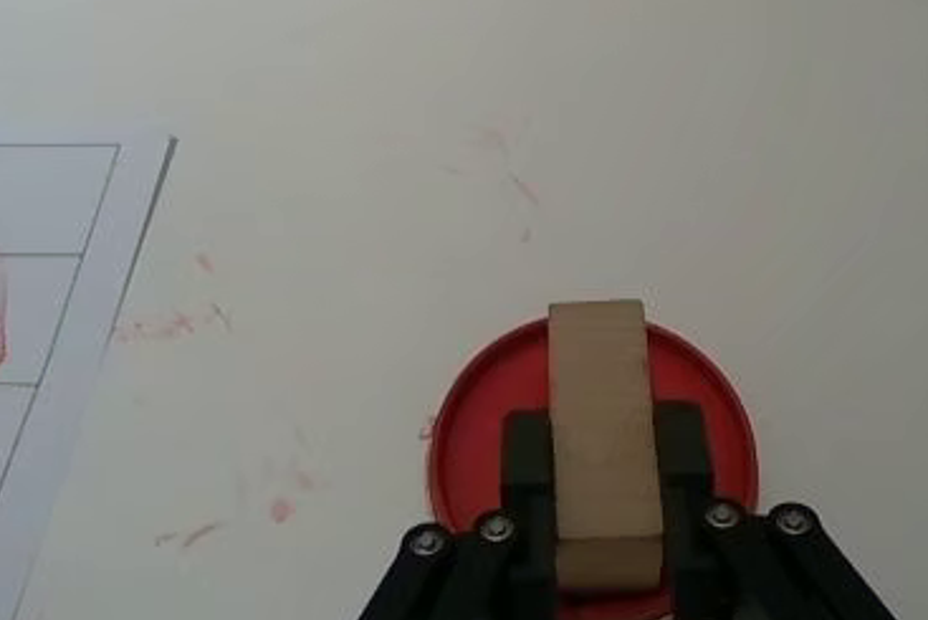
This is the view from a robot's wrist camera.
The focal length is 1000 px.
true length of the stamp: 1.9 inches
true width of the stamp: 0.7 inches
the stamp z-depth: 6.6 inches
